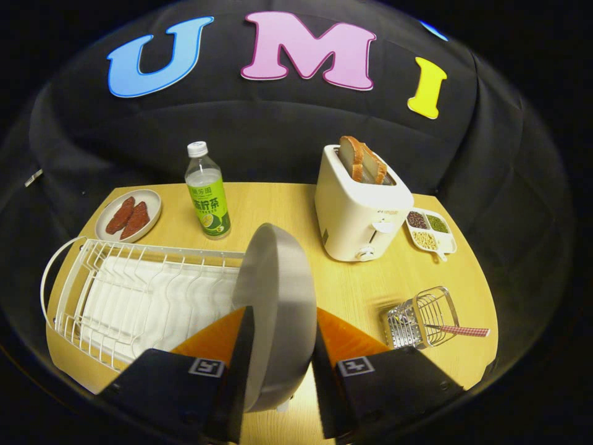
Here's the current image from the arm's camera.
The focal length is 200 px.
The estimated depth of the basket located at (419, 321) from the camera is 7in.
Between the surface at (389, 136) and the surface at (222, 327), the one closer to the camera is the surface at (222, 327).
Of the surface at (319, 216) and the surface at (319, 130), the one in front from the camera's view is the surface at (319, 216).
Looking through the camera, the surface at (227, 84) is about 14in away.
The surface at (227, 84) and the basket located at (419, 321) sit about 24in from each other.
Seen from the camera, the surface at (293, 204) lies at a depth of 18in.
